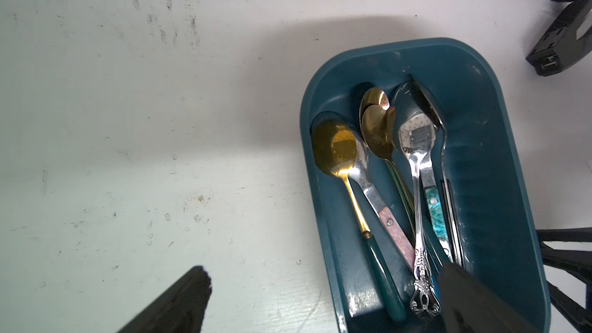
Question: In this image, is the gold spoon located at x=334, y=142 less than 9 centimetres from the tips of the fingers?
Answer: No.

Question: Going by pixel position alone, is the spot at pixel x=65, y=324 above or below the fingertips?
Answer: Below.

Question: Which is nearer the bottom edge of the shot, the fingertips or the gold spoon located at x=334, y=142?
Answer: The fingertips.

